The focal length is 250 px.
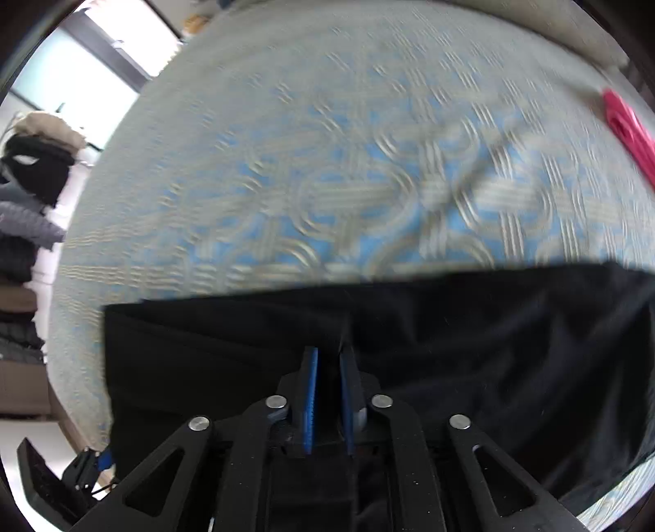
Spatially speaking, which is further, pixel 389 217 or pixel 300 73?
pixel 300 73

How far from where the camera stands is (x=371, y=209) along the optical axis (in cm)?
15.4

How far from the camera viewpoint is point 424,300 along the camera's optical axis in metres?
0.131

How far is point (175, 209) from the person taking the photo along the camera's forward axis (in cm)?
20.2

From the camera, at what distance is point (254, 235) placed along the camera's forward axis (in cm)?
17.1

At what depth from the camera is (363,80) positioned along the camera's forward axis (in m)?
0.184

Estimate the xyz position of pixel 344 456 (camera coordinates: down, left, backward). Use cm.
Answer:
(9.5, -0.8, -11.8)

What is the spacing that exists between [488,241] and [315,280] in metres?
0.114

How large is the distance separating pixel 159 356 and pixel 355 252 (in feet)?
0.556

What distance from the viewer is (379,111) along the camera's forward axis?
171 millimetres

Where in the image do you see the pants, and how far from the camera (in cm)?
[450,352], 12.3 cm

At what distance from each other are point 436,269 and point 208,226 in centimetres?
17.2

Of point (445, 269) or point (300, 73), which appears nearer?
point (445, 269)

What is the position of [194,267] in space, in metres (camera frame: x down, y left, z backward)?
(-0.015, 0.108, -0.180)

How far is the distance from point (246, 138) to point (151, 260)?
0.483ft

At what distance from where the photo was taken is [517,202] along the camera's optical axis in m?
0.134

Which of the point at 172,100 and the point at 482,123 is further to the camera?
the point at 172,100

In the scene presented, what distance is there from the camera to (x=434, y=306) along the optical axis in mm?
129
